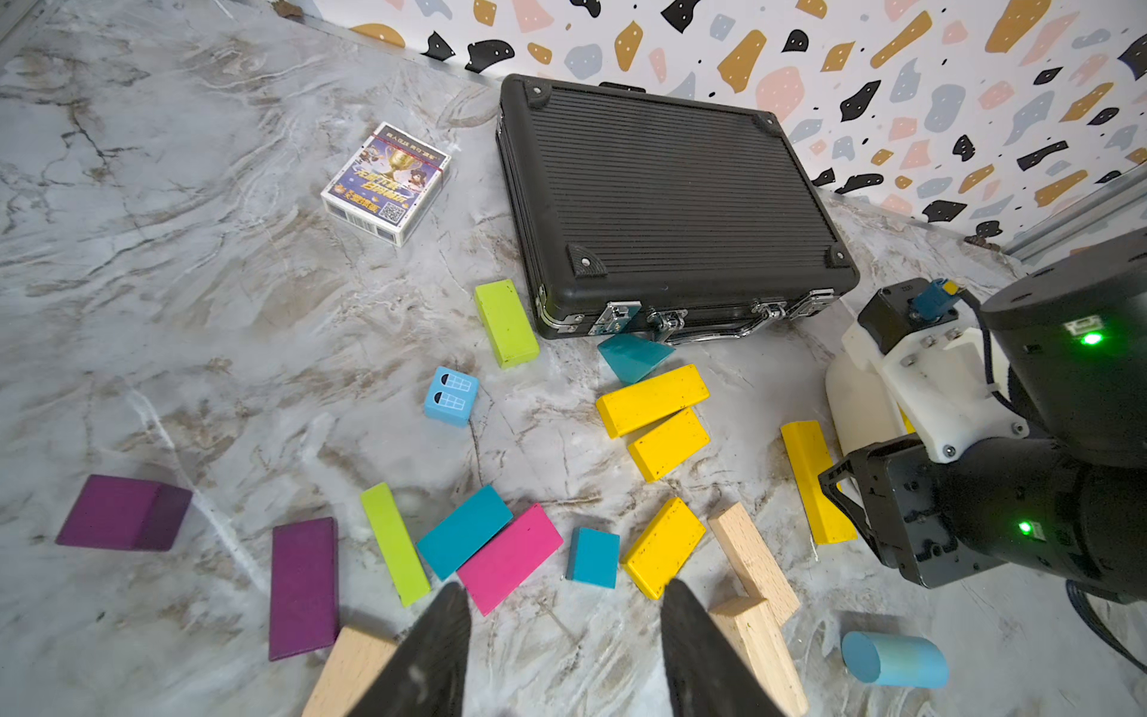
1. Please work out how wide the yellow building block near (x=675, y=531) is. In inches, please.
1.3
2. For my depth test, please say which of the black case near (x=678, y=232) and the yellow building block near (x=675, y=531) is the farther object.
black case
